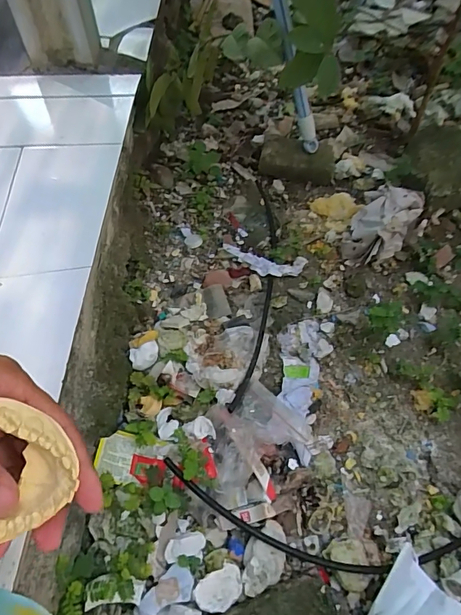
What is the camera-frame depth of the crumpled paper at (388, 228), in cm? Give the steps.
Edge pixels: (405, 188), (364, 263)
Actual size parallel to the image plane ~ 14.7 cm
Size in the image = sqrt((405 - 364)**2 + (263 - 188)**2) = 85 px
Focal length ~ 430 px
Depth = focal length * actual size / size in the image = 430 * 14.7 / 85 = 74.4 cm
